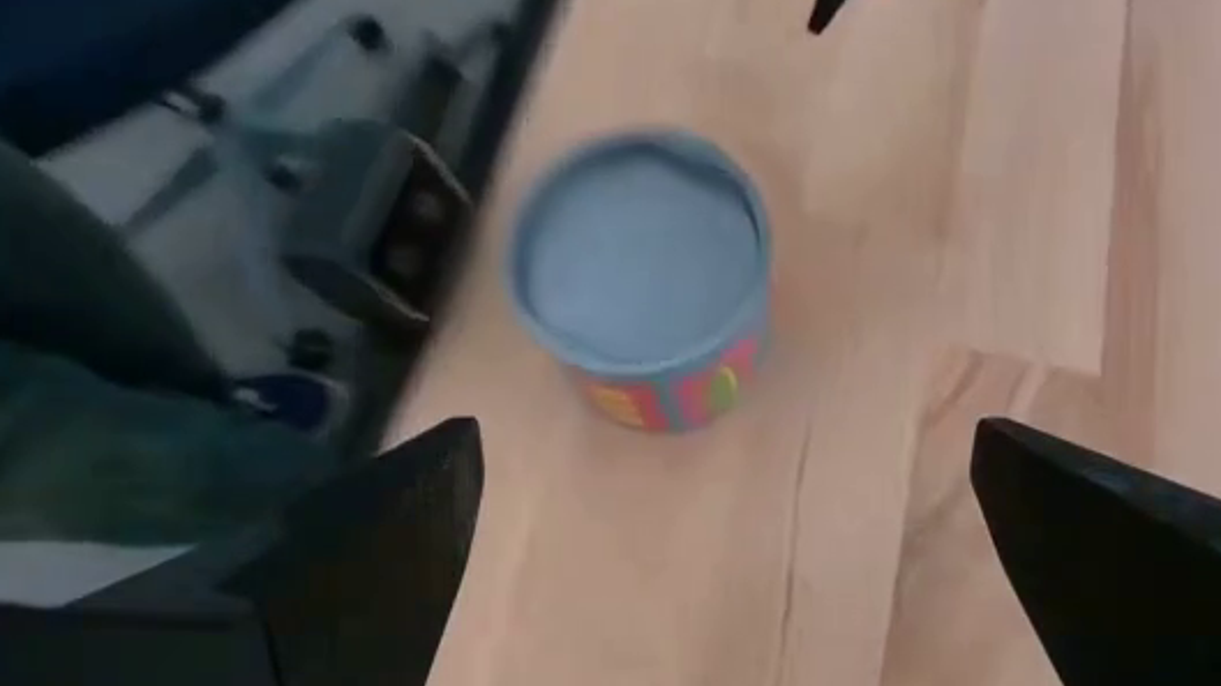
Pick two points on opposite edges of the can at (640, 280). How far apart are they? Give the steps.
Actual span ≈ 6.1 cm
Edges: (508, 280), (769, 280)
Span in pixels = 769 − 508 = 261 px
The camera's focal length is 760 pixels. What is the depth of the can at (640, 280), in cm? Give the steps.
Depth = focal length × actual span / span in pixels = 760 × 6.1 / 261 = 17.8 cm
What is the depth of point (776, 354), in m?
0.222
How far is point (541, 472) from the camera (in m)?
0.217
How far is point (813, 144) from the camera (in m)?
0.247
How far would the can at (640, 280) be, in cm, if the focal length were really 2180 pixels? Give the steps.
Depth = focal length × actual span / span in pixels = 2180 × 6.1 / 261 = 51.0 cm
